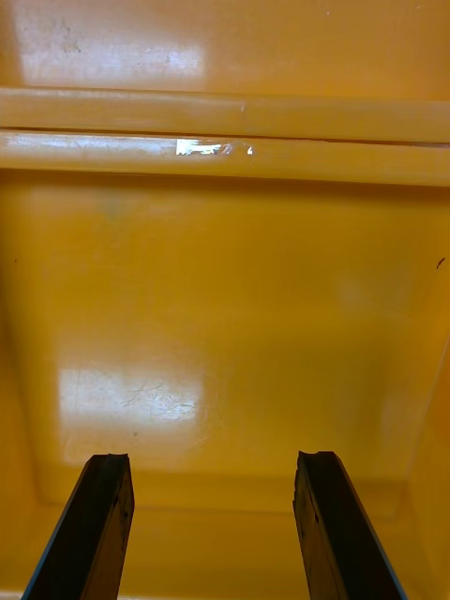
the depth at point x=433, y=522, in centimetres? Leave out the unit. 26.1
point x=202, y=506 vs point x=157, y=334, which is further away point x=202, y=506
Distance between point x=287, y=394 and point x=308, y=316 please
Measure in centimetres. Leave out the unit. 6.2
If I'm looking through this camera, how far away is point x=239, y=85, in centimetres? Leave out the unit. 19.9
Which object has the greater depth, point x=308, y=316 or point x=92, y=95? point x=308, y=316
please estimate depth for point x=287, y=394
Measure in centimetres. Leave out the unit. 26.4
